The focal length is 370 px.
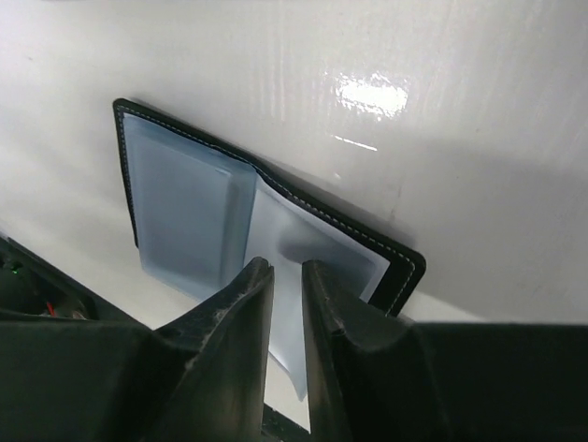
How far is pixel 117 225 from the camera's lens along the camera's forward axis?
0.249 metres

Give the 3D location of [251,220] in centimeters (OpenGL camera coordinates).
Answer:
(-1.9, 0.0, -16.8)

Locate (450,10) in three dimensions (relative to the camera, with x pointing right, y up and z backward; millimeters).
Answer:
(42, 56, -97)

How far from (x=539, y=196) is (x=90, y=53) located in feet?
0.655

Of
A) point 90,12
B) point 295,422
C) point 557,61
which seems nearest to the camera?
point 557,61

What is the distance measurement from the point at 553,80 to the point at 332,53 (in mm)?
62

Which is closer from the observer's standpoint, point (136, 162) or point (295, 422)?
point (136, 162)

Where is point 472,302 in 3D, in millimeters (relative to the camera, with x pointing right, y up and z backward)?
(68, -31, -139)

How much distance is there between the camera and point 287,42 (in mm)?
124

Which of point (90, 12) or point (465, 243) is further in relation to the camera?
point (90, 12)

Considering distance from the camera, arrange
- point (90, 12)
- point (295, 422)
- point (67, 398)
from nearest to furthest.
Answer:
1. point (67, 398)
2. point (90, 12)
3. point (295, 422)

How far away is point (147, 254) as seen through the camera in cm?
21.6

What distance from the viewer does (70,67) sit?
18.9 cm

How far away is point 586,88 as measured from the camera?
3.58 inches

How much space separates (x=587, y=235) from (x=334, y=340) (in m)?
0.091

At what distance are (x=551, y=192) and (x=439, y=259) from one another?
0.142 feet

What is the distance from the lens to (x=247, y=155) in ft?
0.511

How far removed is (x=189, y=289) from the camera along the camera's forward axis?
0.213 m

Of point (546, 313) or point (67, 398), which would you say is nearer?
point (67, 398)

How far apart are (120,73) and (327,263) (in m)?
0.132

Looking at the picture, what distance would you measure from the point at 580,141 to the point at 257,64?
0.104m

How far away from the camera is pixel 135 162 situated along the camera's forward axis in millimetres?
181

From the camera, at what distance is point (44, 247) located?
0.346 m
